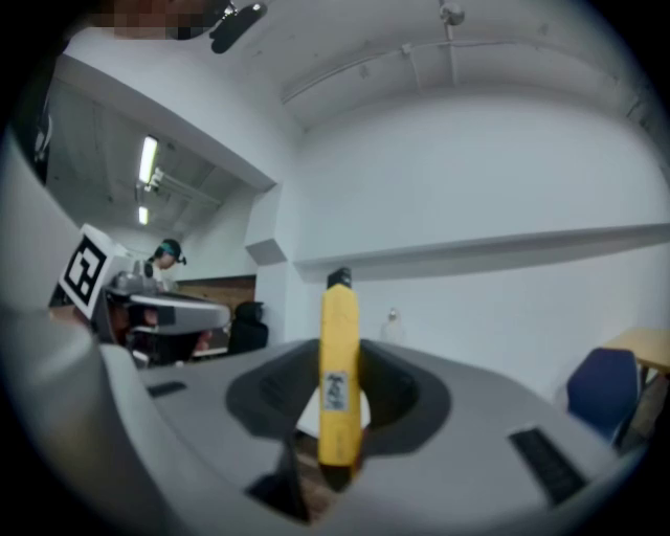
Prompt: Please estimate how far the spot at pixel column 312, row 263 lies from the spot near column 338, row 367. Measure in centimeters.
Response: About 105.5 cm.

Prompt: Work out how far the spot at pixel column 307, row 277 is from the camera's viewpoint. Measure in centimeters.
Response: About 121.3 cm.

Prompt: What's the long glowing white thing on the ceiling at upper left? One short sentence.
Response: It's a ceiling light.

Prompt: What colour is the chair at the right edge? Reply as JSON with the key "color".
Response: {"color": "blue"}

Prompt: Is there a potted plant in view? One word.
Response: No

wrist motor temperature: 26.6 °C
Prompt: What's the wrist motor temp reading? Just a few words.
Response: 26.6 °C

